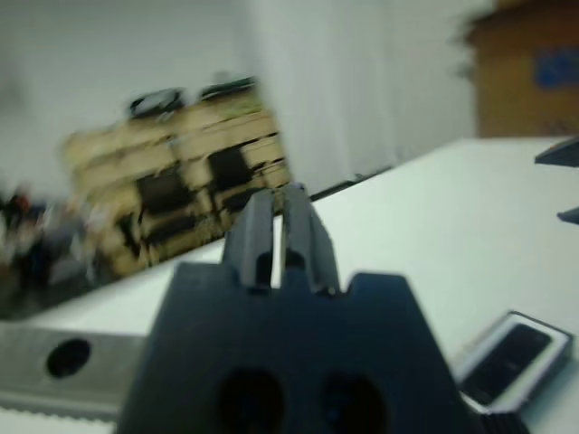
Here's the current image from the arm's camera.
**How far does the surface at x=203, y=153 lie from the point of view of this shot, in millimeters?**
Close to 2559 millimeters.

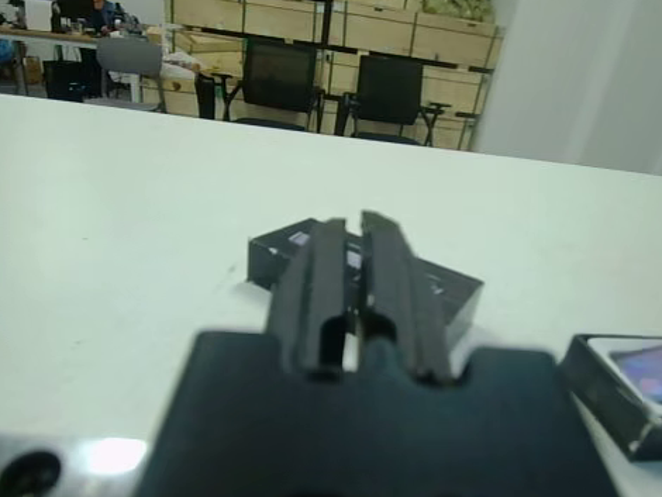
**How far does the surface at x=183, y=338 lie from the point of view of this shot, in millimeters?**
Close to 176 millimeters.

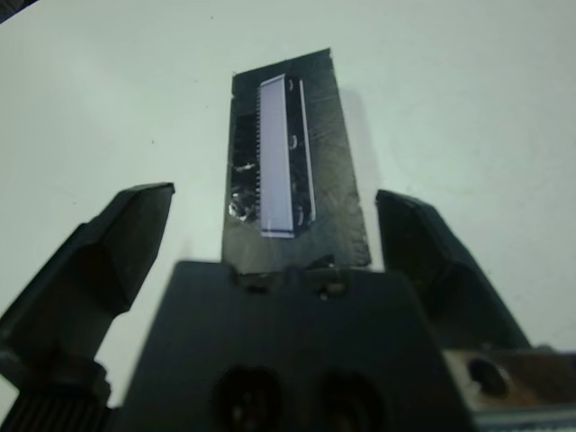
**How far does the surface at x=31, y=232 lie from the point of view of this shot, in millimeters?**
Close to 174 millimeters.

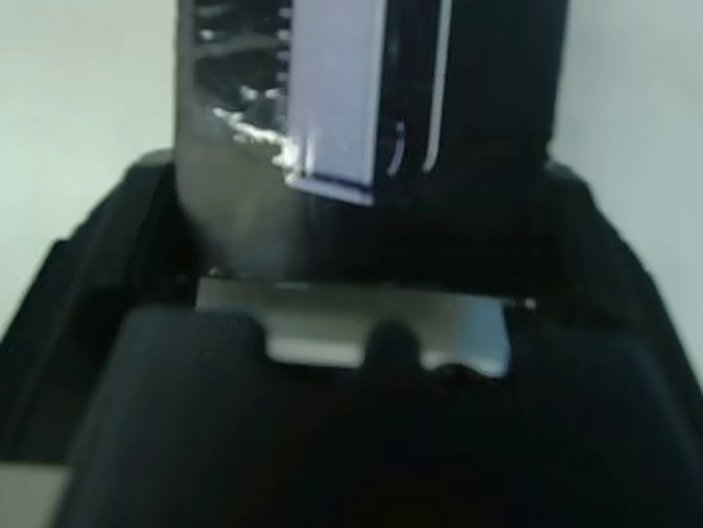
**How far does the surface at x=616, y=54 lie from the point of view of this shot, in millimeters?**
Close to 135 millimeters.

